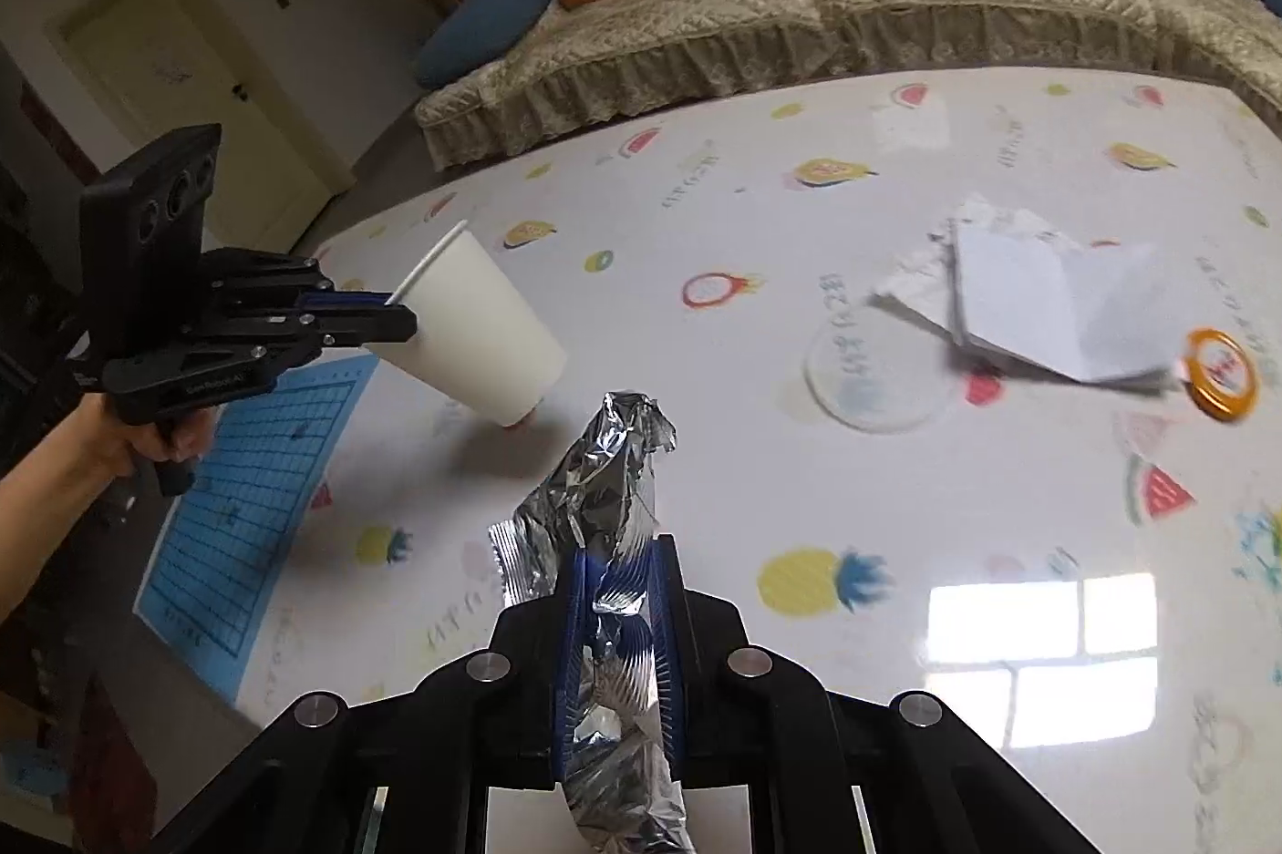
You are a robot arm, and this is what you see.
1. Ignore everything else; how wide is the white paper cup?
Options: 568 mm | 273 mm | 131 mm | 63 mm
63 mm
2. Along the viewing direction, how far away is the silver foil bag?
Options: 324 mm | 491 mm | 141 mm | 213 mm
141 mm
